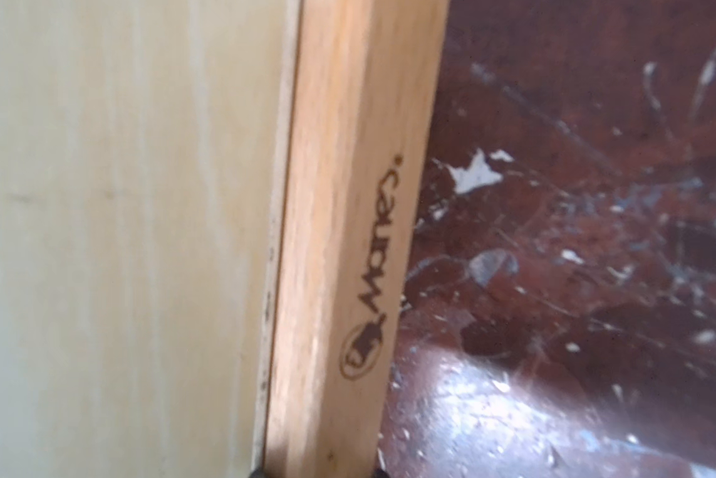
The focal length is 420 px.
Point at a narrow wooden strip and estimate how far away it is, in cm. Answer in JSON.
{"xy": [373, 59], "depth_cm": 6.0}
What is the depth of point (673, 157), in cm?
9.1
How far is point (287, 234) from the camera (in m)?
0.077
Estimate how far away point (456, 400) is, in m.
0.125
